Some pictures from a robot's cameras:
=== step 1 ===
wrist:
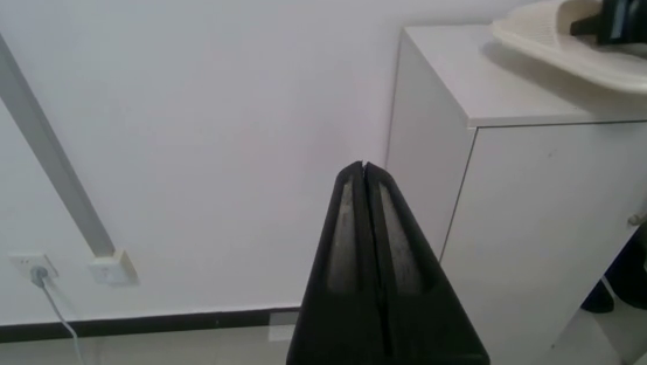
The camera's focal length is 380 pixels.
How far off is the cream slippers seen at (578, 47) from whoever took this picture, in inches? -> 15.2 in
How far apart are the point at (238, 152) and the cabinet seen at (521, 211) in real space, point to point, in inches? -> 19.0 in
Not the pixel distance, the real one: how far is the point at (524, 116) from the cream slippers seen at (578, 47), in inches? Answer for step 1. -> 4.4 in
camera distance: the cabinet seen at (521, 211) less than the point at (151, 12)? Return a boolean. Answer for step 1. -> true
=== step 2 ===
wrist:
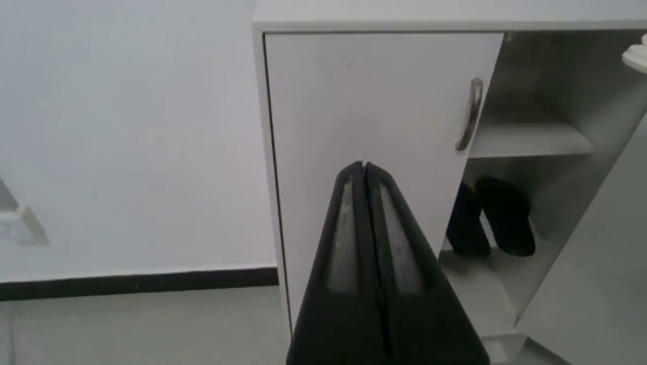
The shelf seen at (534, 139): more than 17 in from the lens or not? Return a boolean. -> true
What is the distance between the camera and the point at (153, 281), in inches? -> 41.0 in
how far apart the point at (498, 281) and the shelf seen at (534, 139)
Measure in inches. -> 17.9 in
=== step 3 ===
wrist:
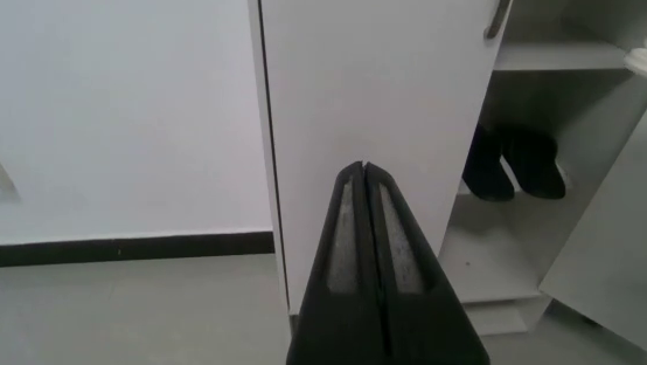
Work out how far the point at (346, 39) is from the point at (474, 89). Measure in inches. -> 6.6 in
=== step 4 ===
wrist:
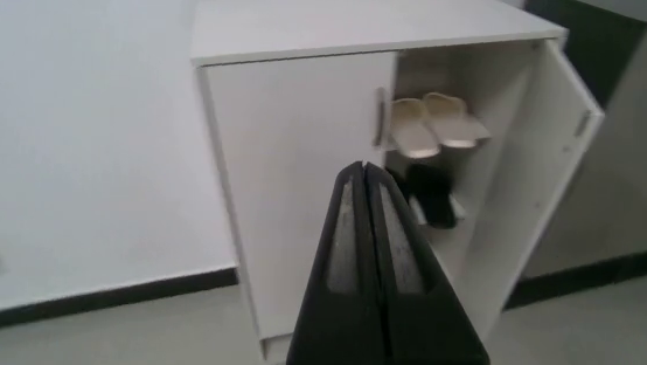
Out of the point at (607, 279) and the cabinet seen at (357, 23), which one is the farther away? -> the point at (607, 279)
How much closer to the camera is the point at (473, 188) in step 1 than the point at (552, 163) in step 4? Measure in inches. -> 8.8 in
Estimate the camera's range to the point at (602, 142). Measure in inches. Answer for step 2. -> 24.1 in
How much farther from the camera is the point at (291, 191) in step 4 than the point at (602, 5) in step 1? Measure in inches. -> 10.1 in
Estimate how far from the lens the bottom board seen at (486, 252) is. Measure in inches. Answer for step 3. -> 32.8 in
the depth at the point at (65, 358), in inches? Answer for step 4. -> 40.0 in
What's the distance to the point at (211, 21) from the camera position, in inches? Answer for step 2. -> 26.2 in
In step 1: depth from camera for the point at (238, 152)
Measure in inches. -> 28.0 in
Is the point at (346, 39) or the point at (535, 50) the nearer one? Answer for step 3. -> the point at (346, 39)
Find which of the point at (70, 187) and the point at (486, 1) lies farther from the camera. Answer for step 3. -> the point at (70, 187)
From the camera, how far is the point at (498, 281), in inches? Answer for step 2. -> 37.3 in
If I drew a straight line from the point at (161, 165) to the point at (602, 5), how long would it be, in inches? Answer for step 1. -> 26.8 in
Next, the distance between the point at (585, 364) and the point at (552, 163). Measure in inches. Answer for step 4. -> 31.3 in
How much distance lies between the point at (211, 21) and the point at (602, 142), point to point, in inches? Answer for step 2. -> 26.7 in
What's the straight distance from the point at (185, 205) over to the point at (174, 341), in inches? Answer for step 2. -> 14.5 in
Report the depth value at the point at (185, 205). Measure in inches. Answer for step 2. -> 35.6 in
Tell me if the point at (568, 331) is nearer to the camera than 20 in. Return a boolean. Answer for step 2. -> false
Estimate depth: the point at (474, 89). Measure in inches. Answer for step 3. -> 17.8 in
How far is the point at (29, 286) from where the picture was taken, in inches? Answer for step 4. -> 39.8 in
